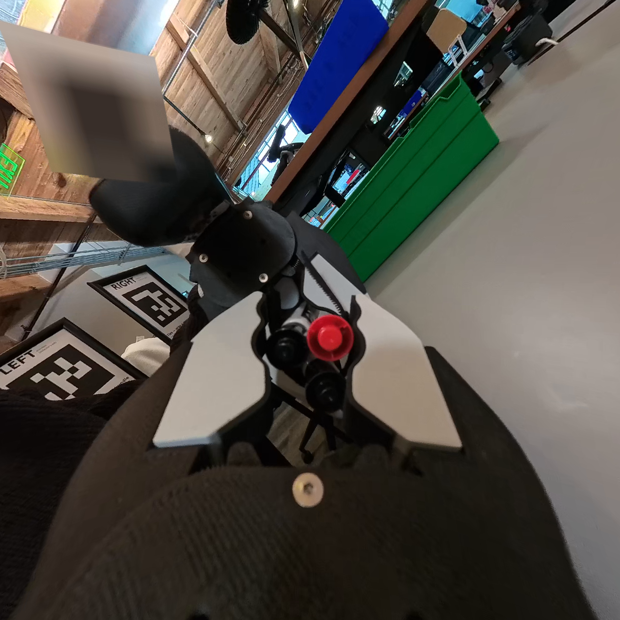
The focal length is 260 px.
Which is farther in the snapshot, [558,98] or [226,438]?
[558,98]

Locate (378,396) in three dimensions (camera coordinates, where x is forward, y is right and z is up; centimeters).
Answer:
(7.4, 2.0, -2.5)

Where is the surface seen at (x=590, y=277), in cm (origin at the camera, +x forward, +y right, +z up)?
(13.5, 14.6, 1.7)

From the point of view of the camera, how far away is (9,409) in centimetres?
25.0

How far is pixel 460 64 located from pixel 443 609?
3.064 meters

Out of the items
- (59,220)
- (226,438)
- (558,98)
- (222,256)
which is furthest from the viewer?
(59,220)

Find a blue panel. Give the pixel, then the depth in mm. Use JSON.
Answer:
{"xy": [335, 57], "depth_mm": 622}

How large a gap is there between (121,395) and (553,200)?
47.0 centimetres

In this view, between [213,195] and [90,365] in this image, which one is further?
[90,365]

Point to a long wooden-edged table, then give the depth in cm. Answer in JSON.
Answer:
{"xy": [335, 140], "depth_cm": 69.9}

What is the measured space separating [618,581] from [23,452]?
0.377m

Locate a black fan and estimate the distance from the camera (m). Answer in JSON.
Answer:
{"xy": [241, 16], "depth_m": 1.511}

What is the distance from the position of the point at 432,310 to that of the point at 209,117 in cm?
580.3

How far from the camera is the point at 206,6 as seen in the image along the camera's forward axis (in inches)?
118.64

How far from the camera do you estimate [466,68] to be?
2057 mm

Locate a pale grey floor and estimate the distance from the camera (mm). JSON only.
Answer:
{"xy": [503, 302], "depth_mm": 171}

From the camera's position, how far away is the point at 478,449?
62mm

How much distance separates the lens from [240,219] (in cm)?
17.1

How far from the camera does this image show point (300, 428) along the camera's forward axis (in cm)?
163.3

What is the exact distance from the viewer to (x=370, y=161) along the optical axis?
75.7cm

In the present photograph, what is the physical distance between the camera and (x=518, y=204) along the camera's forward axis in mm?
228
